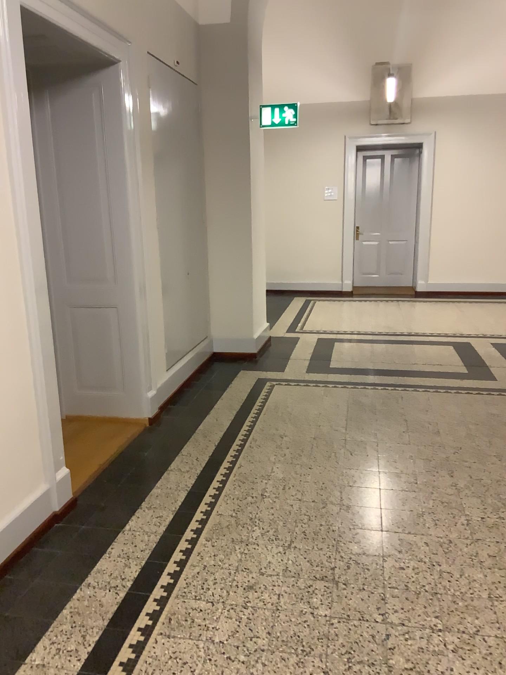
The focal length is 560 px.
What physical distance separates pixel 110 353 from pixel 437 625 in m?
2.62

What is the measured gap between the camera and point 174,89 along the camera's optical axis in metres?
4.38

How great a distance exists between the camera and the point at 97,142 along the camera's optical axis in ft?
11.6

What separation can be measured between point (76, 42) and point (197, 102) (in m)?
1.97

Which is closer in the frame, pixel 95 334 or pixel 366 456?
pixel 366 456

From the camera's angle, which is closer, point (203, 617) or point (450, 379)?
point (203, 617)

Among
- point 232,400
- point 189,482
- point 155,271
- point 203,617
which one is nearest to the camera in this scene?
point 203,617

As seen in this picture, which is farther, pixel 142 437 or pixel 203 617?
pixel 142 437

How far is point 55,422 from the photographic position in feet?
8.98

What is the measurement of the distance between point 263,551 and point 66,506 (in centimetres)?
103

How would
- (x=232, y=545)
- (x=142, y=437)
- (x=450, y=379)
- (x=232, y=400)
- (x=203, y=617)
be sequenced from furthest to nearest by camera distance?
(x=450, y=379), (x=232, y=400), (x=142, y=437), (x=232, y=545), (x=203, y=617)

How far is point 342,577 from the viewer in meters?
2.28

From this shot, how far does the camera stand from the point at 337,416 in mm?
3984

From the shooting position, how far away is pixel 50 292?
12.6 feet

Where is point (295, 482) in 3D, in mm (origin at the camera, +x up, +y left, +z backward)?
(-828, -235, -3055)

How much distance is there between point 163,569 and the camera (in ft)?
7.65

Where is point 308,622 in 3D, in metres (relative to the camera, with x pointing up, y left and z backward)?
(-1.06, -0.20, -2.03)

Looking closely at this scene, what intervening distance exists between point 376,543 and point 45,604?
1395 millimetres

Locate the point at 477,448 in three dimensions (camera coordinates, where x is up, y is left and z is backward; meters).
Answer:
(-0.72, -1.36, -3.41)

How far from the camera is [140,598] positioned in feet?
7.09

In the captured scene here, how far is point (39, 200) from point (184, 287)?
1.46m

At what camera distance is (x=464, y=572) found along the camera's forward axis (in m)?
2.30

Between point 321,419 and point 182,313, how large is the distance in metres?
1.57
